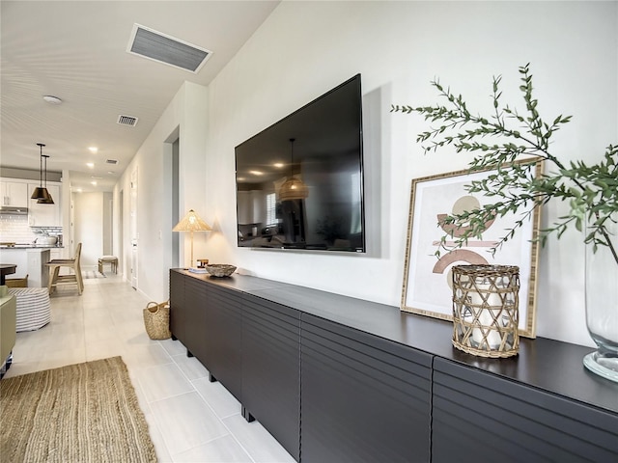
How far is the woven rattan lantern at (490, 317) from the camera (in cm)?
84.1
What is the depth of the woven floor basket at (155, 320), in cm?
329.9
